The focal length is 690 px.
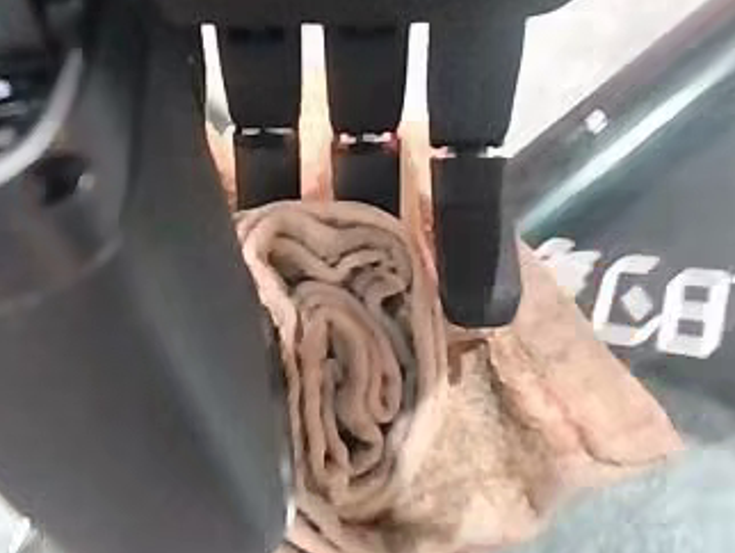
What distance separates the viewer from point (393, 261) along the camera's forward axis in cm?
12.1

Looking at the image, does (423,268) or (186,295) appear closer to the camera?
(186,295)

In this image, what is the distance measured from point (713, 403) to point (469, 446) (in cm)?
11.9

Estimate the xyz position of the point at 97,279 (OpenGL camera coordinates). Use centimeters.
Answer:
(-2.4, 0.0, -5.9)

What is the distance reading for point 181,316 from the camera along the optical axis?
69 mm

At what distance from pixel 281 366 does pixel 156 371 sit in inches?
1.50

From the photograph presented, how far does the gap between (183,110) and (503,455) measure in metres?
0.092

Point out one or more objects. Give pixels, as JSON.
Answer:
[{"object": "cloth", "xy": [359, 378]}]

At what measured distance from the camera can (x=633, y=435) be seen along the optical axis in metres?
0.137

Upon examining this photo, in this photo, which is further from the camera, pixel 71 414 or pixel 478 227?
pixel 478 227

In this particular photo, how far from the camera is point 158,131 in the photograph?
0.204 ft

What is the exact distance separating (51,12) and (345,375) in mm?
75

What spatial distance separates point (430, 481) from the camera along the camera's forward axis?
0.127 metres

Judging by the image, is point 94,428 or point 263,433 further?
point 263,433

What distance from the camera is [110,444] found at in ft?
0.240

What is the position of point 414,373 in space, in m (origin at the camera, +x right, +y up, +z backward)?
(0.008, -0.016, -0.120)

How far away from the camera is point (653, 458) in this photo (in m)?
0.140

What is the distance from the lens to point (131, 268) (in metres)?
0.060
